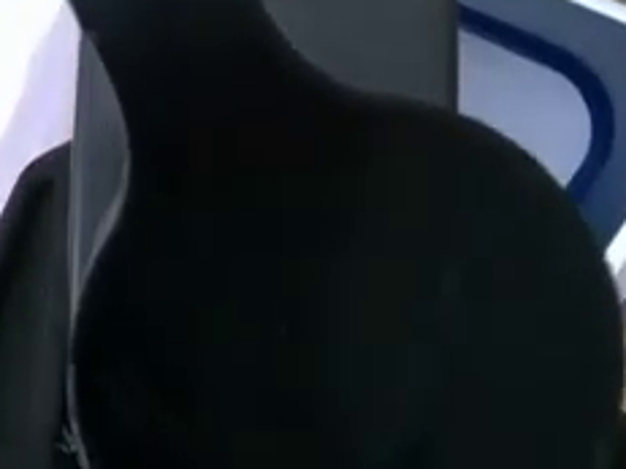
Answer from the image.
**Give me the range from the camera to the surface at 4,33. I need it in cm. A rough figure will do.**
Roughly 21 cm.

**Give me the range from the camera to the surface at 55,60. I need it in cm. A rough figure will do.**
Roughly 22 cm.

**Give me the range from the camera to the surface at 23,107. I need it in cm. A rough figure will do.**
Roughly 22 cm.

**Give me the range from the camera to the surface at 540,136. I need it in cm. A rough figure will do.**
Roughly 16 cm.

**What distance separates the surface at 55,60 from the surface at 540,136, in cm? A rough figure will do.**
About 12 cm.

